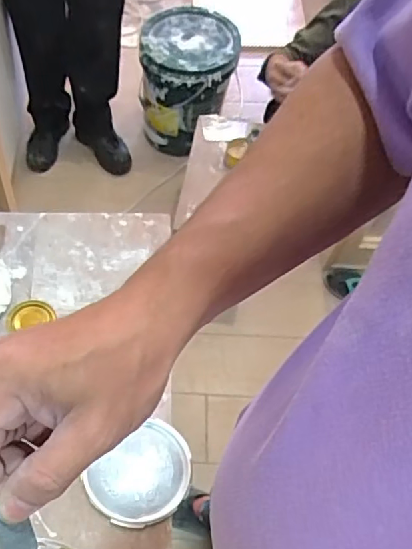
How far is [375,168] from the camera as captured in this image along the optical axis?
361mm

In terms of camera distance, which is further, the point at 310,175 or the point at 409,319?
the point at 310,175

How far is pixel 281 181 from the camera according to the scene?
327mm

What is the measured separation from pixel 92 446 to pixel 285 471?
4.14 inches

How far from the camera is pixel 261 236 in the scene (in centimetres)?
31.3

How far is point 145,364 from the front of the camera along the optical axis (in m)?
0.249

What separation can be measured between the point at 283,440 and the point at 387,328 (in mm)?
80

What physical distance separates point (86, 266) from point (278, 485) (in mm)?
681

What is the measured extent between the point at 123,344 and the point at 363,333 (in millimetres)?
110

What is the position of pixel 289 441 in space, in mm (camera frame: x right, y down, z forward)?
(44, 89, 272)

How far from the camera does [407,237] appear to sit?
24.3 centimetres

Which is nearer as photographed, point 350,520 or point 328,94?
point 350,520

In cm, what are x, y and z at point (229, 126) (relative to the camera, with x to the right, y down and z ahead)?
(5.1, -41.5, 176.0)

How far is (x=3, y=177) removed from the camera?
1.493 meters

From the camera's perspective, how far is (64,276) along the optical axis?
2.874 ft

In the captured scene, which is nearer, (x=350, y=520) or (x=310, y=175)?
(x=350, y=520)

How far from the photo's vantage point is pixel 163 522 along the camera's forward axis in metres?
0.649

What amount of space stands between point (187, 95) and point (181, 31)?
0.208 m

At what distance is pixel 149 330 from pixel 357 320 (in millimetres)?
96

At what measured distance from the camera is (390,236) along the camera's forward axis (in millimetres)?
255

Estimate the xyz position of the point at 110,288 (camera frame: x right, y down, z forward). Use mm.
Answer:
(-163, 28, 881)
